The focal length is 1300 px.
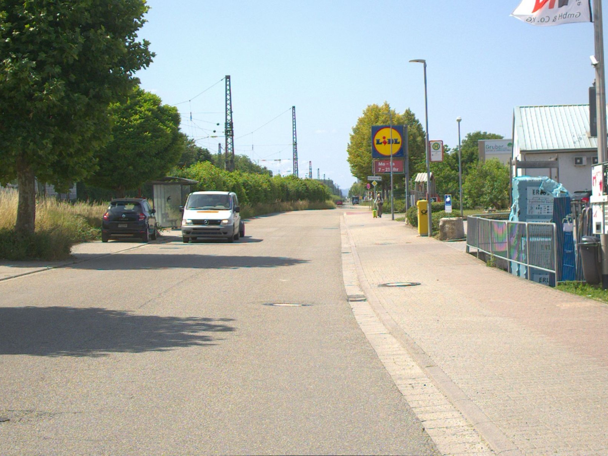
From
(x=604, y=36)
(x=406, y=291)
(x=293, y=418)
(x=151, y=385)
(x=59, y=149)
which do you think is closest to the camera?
(x=293, y=418)

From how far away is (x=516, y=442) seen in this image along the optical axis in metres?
8.16

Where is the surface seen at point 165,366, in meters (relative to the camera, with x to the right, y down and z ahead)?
(-1.31, 1.30, 12.35)

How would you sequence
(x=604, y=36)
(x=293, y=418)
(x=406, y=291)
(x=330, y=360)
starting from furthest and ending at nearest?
(x=406, y=291) > (x=604, y=36) > (x=330, y=360) > (x=293, y=418)

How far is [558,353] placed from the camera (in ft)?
41.1

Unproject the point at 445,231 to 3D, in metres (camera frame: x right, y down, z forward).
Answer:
(5.15, 0.12, 47.30)

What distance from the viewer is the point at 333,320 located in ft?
56.6

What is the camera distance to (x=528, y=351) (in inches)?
506

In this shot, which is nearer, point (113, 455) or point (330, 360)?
point (113, 455)

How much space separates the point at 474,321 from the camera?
16.3 metres

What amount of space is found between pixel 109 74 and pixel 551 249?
15388mm

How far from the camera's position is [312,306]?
1995 cm

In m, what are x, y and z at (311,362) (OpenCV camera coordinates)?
(0.07, 1.31, 12.72)

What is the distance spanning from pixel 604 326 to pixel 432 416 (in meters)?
5.74

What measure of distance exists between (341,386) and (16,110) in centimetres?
2314

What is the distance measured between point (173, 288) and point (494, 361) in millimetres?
11773

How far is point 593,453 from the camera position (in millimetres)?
7744

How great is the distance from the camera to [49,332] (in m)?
15.7

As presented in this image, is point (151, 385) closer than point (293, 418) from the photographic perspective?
No

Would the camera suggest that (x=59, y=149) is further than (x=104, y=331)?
Yes

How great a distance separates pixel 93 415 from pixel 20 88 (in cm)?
2315

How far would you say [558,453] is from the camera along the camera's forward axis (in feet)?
25.5

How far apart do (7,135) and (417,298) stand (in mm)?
15137
